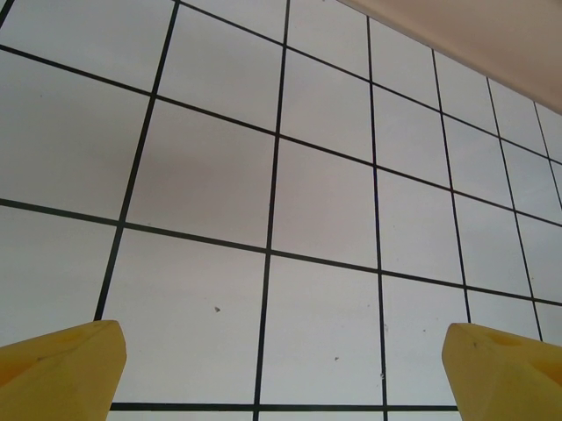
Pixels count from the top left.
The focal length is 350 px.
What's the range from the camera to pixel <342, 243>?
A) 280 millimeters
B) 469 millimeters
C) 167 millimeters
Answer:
A)
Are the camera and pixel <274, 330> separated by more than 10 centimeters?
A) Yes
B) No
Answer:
A)
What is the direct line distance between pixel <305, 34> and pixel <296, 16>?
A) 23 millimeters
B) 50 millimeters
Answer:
A)
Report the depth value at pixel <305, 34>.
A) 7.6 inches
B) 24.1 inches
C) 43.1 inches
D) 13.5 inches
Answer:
D)
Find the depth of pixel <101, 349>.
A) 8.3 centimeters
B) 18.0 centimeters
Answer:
A)
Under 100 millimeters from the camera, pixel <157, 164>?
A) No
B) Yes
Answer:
A)
